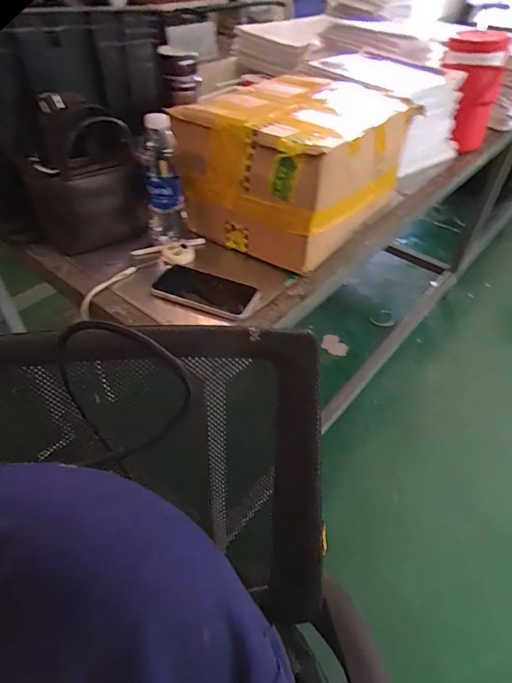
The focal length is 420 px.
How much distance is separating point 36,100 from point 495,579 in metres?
1.443

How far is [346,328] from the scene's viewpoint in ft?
5.961

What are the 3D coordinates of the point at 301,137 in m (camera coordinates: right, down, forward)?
(0.068, -0.301, 0.628)

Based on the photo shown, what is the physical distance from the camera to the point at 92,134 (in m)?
0.694

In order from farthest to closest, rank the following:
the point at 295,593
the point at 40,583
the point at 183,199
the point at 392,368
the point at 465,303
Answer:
the point at 465,303
the point at 392,368
the point at 183,199
the point at 295,593
the point at 40,583

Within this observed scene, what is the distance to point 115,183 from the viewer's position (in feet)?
2.312

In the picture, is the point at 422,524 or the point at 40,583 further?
the point at 422,524

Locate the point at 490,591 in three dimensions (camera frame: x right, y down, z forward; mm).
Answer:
(594, 631, 1074)

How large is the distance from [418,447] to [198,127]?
1143 mm

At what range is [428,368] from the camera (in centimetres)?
154.0

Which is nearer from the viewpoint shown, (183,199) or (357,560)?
(183,199)

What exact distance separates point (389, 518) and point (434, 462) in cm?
25.5

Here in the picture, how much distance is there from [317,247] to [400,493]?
0.887 meters

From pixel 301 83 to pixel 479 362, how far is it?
1.191m

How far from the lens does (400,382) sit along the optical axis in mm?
1495

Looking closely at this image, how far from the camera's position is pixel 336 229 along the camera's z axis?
0.706 metres

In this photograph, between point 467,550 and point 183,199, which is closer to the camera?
point 183,199

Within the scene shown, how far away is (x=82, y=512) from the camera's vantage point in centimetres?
15.3

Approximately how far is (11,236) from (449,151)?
3.445 ft

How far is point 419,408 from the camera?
145.1 cm

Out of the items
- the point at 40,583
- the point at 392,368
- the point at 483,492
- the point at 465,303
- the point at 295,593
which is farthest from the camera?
the point at 465,303

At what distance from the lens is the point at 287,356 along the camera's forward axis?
13.75 inches

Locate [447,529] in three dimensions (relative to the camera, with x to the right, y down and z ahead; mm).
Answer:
(538, 530, 1196)
